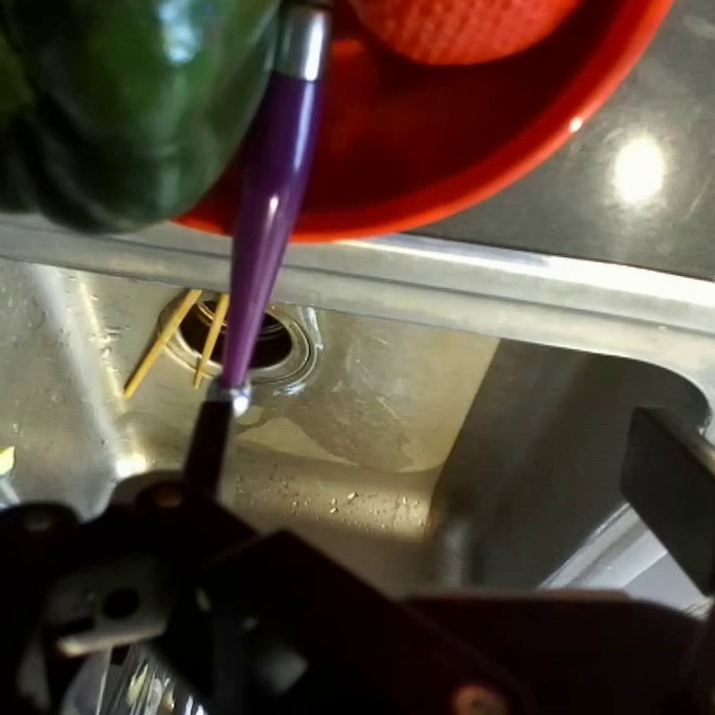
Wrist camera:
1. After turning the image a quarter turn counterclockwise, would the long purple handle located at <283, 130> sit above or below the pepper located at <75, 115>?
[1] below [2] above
[2] above
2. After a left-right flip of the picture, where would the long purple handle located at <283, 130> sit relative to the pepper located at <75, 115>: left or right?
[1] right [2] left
[2] left
